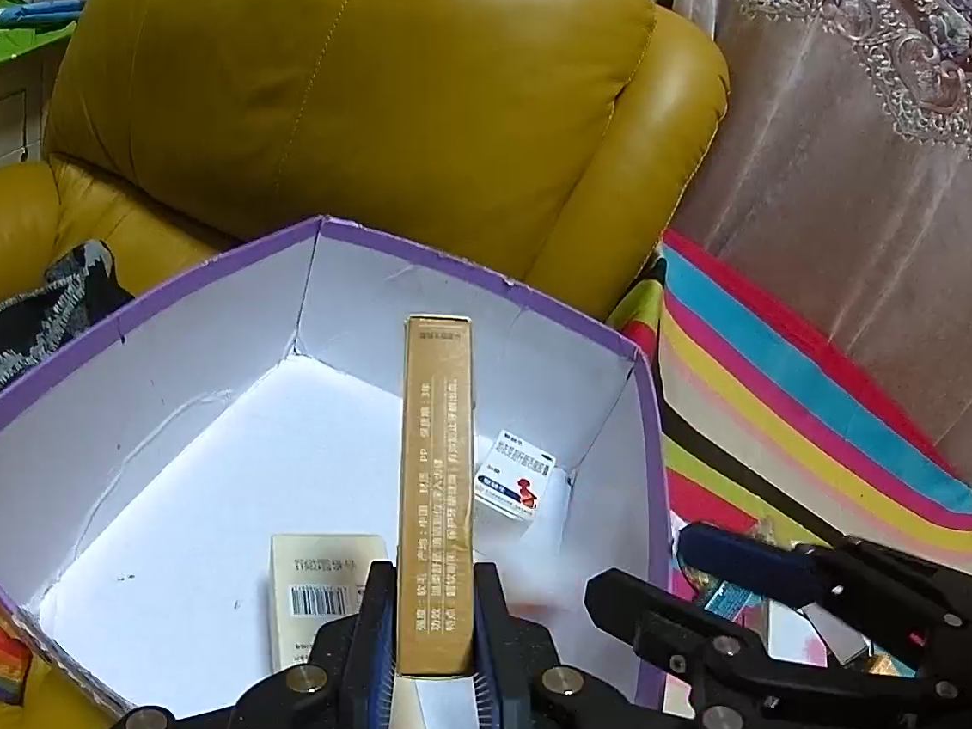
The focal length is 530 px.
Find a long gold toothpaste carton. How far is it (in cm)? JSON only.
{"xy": [436, 480], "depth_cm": 11.0}
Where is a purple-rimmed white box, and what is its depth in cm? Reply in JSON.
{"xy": [644, 438], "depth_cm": 26.3}
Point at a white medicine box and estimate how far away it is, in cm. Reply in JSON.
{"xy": [516, 476], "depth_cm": 30.9}
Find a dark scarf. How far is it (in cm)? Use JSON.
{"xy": [0, 343], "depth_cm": 35.9}
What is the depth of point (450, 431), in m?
0.113
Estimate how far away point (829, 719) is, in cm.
7.8
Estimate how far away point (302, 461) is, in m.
0.329
